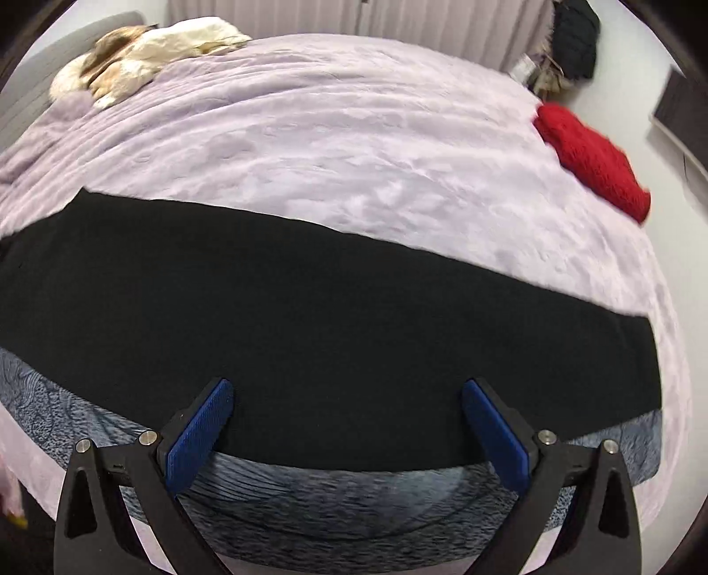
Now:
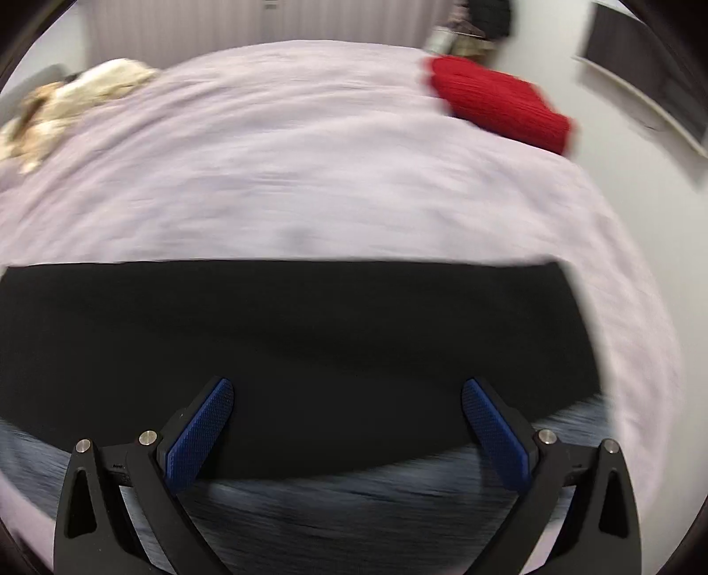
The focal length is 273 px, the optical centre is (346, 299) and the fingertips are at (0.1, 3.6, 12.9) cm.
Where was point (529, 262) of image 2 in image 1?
[634, 313]
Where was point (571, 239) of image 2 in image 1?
[643, 300]
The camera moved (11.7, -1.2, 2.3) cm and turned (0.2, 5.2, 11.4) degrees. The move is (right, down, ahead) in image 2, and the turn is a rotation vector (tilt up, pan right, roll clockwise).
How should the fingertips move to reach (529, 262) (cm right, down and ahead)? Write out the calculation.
In image 1: (634, 313)
Lens distortion: too large to triangulate
Depth by eye ~ 15.3 cm
Right of the camera ~ 12.3 cm
Down from the camera ~ -2.5 cm
Offset = (right, down, depth) - fingertips = (12.3, -2.5, 15.3) - (0.1, 3.6, 12.9) = (12.2, -6.1, 2.4) cm
If I closed now, would that point be between the fingertips? no
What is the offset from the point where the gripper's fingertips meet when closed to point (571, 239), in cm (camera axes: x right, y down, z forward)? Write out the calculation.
In image 1: (643, 300)
Lens distortion: too large to triangulate
Depth by eye ~ 16.9 cm
Right of the camera ~ 19.3 cm
Down from the camera ~ -5.2 cm
Offset = (right, down, depth) - fingertips = (19.3, -5.2, 16.9) - (0.1, 3.6, 12.9) = (19.2, -8.8, 4.0) cm
If I closed now, would that point be between the fingertips? no
